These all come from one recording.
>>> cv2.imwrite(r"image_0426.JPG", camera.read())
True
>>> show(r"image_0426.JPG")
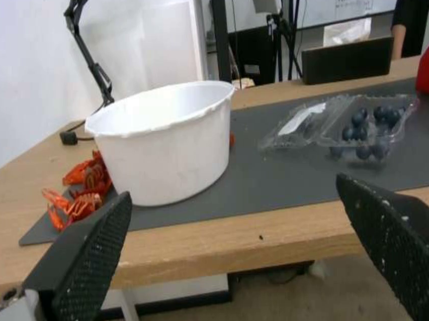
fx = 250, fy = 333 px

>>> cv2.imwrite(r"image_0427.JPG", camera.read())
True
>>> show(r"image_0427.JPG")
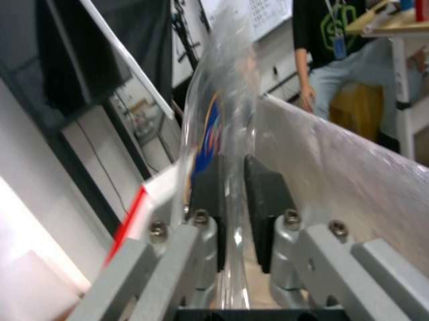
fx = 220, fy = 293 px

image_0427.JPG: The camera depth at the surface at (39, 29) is seven hundred thirty-nine millimetres.
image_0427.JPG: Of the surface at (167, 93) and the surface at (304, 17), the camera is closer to the surface at (167, 93).
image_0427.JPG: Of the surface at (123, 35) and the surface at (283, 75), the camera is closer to the surface at (123, 35).
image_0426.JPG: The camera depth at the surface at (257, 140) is four hundred sixty-six millimetres.
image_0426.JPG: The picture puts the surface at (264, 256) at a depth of two hundred forty-nine millimetres.
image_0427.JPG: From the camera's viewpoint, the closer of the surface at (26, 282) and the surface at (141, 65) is the surface at (26, 282).
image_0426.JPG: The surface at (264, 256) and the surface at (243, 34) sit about two thousand seven hundred fifteen millimetres from each other.
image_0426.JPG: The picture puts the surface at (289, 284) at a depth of one thousand one hundred seventy millimetres.
